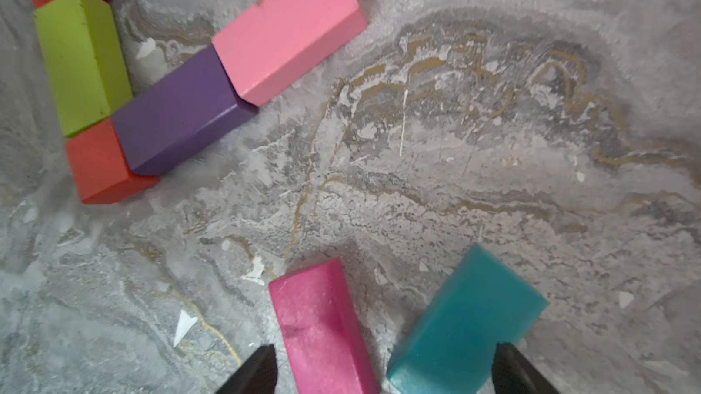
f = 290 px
How would the gripper need to translate, in its own coordinates, for its tips to touch the magenta block at <309, 295>? Give it in inches. Just the number. Positive means left and down and forward.
[1.3, -0.1, 1.0]
does the gripper need to shift right to line up with the lime brick at <75, 21>
Yes or no?
no
Tell me whether the jaws would still fall short of the lime brick at <75, 21> once pushed 9 inches along their axis. Yes or no?
no
How far in the gripper's pointing direction does the teal brick at <483, 309> lie beyond the fingertips? Give it in inches. Just the number.
0.5
Camera view: the teal brick at <483, 309> left or right of the gripper?
right
